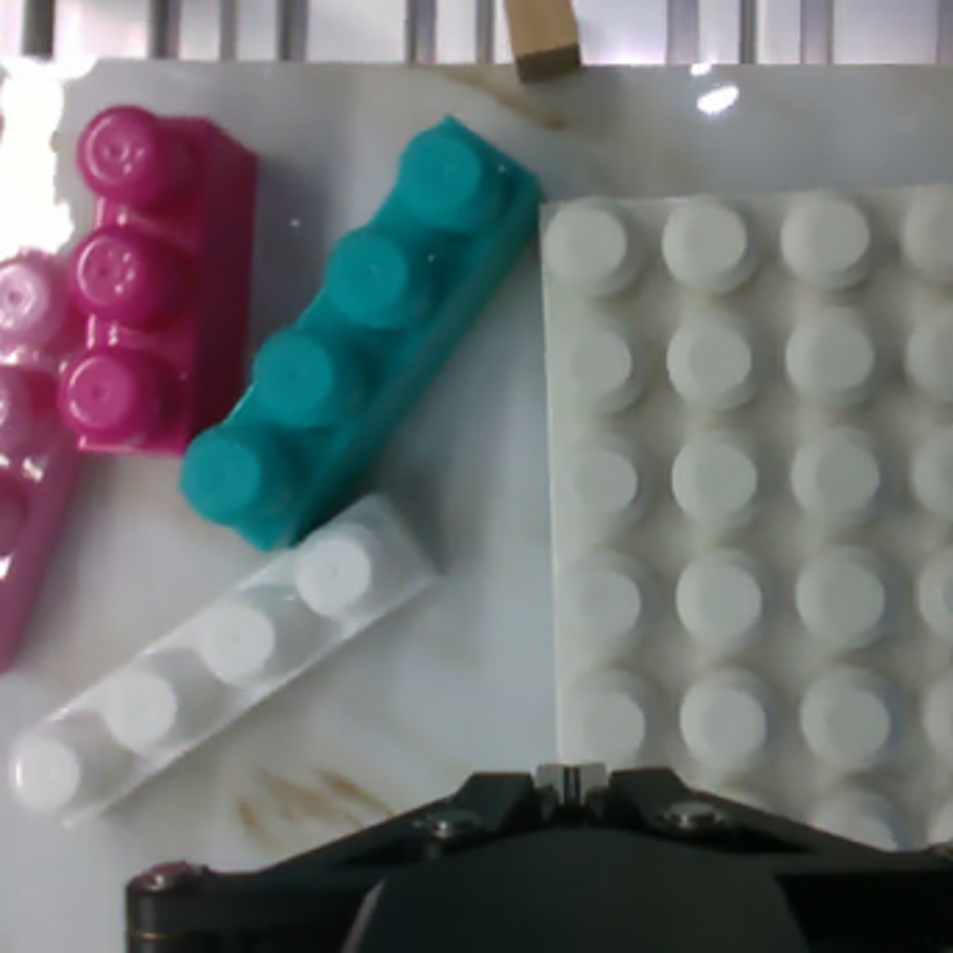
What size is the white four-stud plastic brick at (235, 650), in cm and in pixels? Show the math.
True size ≈ 12.7 cm
Edges: (19, 800), (409, 532)
Apparent size = √((409 - 19)² + (800 - 532)²) = 473 px
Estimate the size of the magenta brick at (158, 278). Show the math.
True size ≈ 8.9 cm
Edges: (147, 455), (169, 119)
Apparent size = √((169 - 147)² + (455 - 119)²) = 337 px
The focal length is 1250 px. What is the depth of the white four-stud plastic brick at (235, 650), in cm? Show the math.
Depth = focal length × true size / apparent size = 1250 × 12.7 / 473 = 33.6 cm
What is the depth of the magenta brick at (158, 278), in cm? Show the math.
Depth = focal length × true size / apparent size = 1250 × 8.9 / 337 = 33.0 cm
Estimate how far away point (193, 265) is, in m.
0.344
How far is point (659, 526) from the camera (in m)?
0.339
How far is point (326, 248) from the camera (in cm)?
38.2
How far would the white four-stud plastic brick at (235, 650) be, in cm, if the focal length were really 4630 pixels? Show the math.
Depth = focal length × true size / apparent size = 4630 × 12.7 / 473 = 124.3 cm
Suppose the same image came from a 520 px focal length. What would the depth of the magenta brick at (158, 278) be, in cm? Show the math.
Depth = focal length × true size / apparent size = 520 × 8.9 / 337 = 13.7 cm
